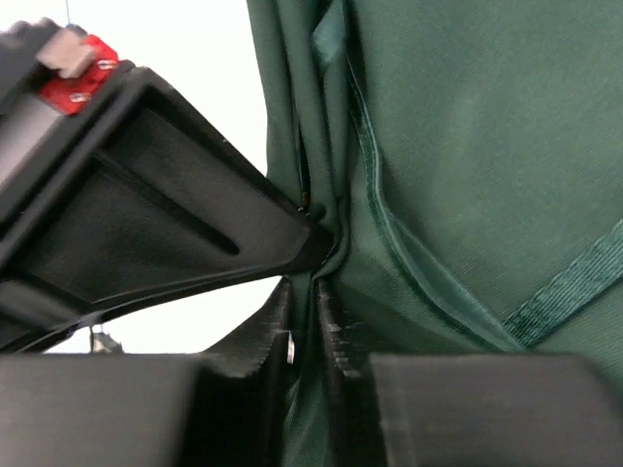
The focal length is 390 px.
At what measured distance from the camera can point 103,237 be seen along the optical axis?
101 millimetres

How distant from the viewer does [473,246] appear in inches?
4.39

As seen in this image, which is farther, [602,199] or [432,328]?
[432,328]

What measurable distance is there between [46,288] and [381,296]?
0.096 m

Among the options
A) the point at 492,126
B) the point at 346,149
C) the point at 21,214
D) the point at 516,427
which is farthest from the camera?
the point at 346,149

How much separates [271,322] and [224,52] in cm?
14.5

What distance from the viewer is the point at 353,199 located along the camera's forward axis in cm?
13.5

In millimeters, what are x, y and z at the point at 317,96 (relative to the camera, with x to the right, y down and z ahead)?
(2, -44, 124)

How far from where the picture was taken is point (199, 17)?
7.93 inches

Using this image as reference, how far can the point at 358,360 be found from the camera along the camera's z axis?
7.7cm

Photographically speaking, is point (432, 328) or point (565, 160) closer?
point (565, 160)

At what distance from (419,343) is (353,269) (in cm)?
3.3

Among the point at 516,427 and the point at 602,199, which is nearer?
the point at 516,427

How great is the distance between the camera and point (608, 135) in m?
0.088

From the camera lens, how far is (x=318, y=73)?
0.124m

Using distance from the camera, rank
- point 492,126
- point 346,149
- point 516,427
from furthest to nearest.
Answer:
1. point 346,149
2. point 492,126
3. point 516,427

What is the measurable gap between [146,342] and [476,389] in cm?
31.0

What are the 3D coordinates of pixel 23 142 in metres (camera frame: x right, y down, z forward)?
(-0.062, -0.020, 0.083)

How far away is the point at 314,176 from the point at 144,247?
0.190 feet

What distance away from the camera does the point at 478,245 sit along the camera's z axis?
0.110 meters

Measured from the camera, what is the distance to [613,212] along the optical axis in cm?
9.0

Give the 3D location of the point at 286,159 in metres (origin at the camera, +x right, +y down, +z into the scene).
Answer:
(-0.008, -0.025, 0.132)

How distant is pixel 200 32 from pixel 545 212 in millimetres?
186
